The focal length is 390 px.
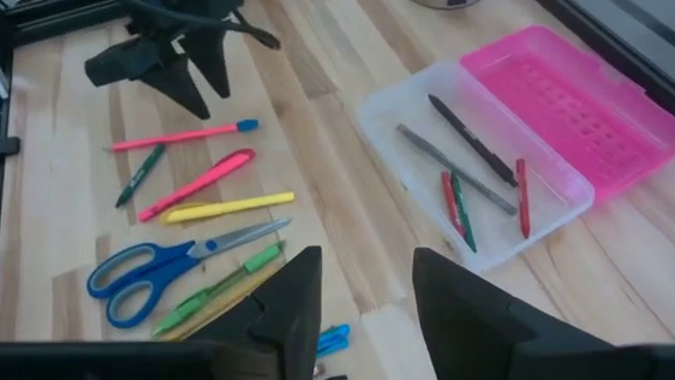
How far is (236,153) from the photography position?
17.09 inches

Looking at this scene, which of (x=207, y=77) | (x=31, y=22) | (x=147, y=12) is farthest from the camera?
(x=31, y=22)

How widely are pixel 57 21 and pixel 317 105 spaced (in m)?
0.43

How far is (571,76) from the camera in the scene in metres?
0.46

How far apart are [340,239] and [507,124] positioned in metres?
0.21

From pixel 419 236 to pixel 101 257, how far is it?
0.32 metres

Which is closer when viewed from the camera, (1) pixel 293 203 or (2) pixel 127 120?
(1) pixel 293 203

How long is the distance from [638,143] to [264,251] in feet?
1.32

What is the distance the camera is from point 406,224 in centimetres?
38.4

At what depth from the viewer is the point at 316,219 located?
0.39 meters

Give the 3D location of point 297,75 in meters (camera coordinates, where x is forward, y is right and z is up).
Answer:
(0.504, -0.052, 0.147)

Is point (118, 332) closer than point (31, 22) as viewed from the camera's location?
Yes

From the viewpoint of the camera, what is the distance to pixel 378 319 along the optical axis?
33.8 centimetres

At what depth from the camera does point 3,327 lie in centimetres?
35.0

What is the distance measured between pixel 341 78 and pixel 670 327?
408 millimetres

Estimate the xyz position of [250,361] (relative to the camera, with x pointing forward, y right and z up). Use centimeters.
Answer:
(4.3, -1.0, -1.9)

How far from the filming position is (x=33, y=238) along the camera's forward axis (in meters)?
0.40

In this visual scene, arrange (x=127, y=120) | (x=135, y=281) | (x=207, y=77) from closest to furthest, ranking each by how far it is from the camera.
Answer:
(x=135, y=281) → (x=207, y=77) → (x=127, y=120)

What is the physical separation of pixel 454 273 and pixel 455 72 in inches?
15.70

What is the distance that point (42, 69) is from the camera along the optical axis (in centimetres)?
54.1

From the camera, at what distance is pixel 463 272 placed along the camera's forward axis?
0.09 meters

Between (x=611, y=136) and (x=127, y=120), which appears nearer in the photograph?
(x=611, y=136)

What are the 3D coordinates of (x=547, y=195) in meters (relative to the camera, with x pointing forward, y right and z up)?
(0.385, 0.205, -0.005)
